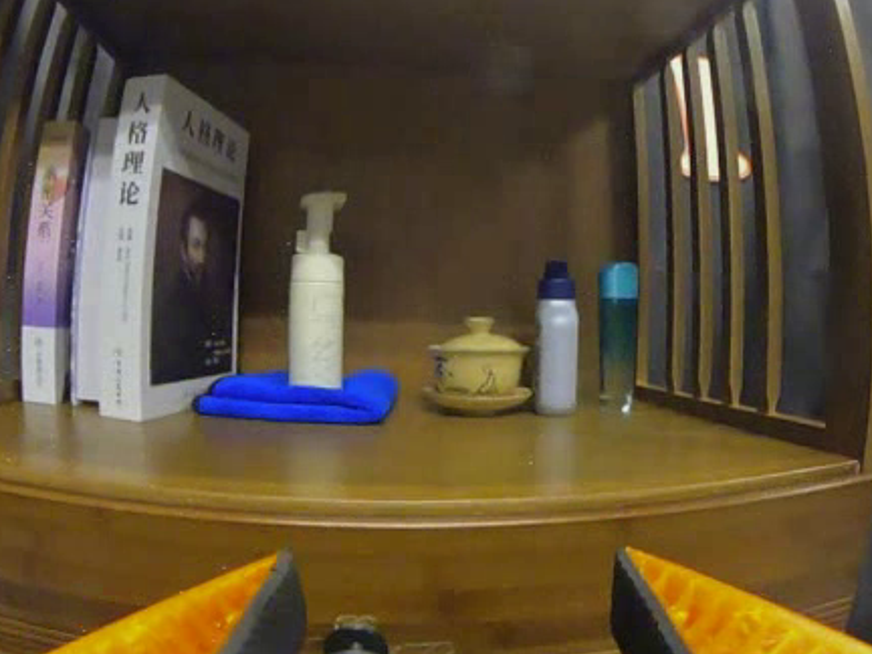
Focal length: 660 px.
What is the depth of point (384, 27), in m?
0.545
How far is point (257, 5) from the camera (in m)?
0.488
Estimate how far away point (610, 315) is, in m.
0.564
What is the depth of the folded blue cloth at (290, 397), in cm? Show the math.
Real size ~ 14.1 cm
Edges: (198, 397), (394, 397)
Size in pixels = 394 - 198 = 196 px
Depth = focal length * real size / size in pixels = 660 * 14.1 / 196 = 47.5 cm
